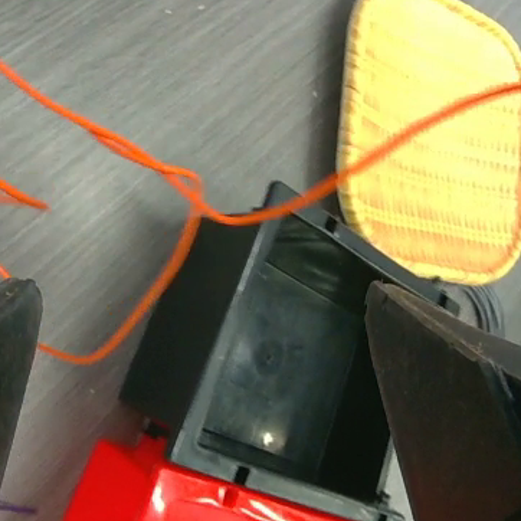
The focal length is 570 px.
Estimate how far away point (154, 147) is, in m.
0.295
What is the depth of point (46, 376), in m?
0.261
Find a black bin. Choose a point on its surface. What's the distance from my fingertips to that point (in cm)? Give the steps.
Where the fingertips would meet: pixel (201, 292), depth ≈ 14.9 cm
Black bin: pixel (252, 367), depth ≈ 31.6 cm
Ahead = object depth - fingertip depth = 31.6 - 14.9 = 16.7 cm
Right of the fingertips ≈ 2.5 cm
Down from the fingertips ≈ 6.2 cm
Total distance = √(ahead² + right² + down²) = √(16.7² + 2.5² + 6.2²) = 18.0 cm
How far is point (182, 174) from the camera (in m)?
0.303
